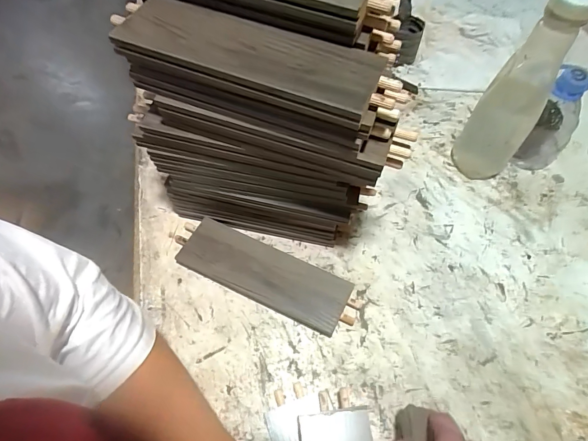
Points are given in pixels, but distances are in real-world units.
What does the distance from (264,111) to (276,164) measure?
6.0 cm

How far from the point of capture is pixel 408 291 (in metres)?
0.42

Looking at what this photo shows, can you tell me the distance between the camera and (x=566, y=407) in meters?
0.34

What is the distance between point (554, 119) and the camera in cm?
46.2

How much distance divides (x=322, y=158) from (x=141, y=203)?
12.09 inches

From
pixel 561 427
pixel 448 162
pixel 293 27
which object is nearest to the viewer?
pixel 293 27

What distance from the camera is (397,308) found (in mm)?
406

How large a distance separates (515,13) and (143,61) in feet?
2.33

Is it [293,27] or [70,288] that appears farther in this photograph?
[293,27]

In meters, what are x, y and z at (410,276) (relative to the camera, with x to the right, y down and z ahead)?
(0.142, 0.069, 0.427)

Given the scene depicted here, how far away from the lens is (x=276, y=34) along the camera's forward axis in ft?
0.96

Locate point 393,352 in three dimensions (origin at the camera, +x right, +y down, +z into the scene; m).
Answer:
(0.109, 0.145, 0.378)

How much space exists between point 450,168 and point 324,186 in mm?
260

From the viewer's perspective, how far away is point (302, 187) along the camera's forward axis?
0.36 meters

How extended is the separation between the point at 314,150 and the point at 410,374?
256 mm

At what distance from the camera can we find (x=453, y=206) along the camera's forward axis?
0.48 meters

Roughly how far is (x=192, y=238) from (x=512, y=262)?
0.40 m

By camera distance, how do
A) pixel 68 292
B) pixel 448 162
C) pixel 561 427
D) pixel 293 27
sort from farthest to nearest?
pixel 448 162
pixel 561 427
pixel 293 27
pixel 68 292

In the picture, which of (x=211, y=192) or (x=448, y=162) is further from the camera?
(x=448, y=162)

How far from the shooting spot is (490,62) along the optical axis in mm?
606

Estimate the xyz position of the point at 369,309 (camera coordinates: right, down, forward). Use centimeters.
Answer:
(8.8, 10.4, 40.5)

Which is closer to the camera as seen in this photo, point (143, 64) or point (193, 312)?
point (143, 64)

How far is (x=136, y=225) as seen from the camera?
48.1 cm
